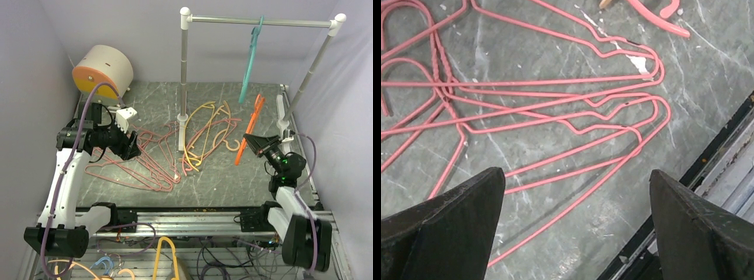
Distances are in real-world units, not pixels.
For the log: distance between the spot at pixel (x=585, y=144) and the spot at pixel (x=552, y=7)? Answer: approximately 6.0 inches
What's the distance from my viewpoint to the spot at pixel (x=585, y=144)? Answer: approximately 14.9 inches
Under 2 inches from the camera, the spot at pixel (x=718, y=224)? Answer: nope
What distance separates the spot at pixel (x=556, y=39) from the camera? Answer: approximately 14.7 inches
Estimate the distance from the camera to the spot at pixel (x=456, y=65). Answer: approximately 14.2 inches
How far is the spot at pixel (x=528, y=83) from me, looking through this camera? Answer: approximately 14.1 inches
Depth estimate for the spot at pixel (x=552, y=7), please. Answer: approximately 14.3 inches
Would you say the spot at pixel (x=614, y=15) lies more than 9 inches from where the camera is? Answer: yep
